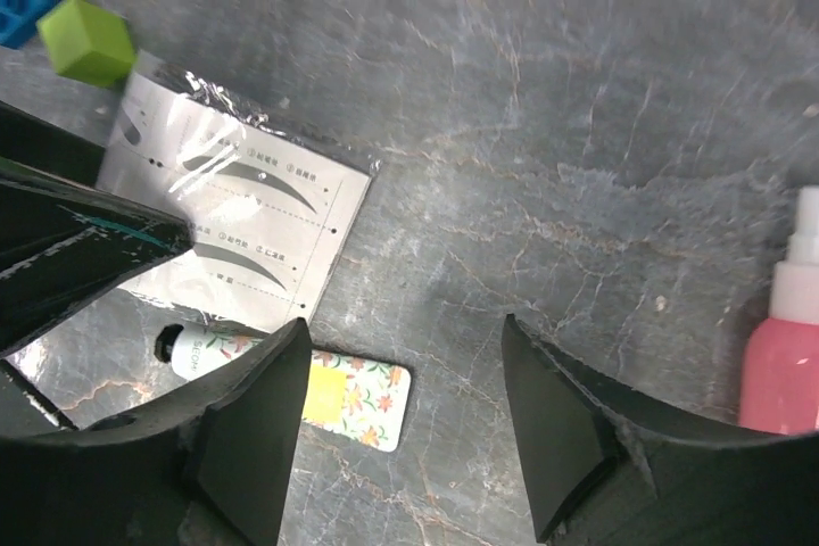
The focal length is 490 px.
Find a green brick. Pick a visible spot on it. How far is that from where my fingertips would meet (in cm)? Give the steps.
Where the fingertips would meet: pixel (405, 330), depth ≈ 15.0 cm
Green brick: pixel (82, 31), depth ≈ 21.1 cm
Forward = object depth - fingertip depth = 21.1 - 15.0 = 6.1 cm
Right of the fingertips ≈ -14.1 cm
Down from the fingertips ≈ -12.2 cm
Distance = √(forward² + right² + down²) = √(6.1² + (-14.1)² + (-12.2)²) = 19.6 cm
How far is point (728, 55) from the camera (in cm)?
15.7
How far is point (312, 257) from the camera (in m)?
0.211
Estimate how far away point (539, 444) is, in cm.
10.9
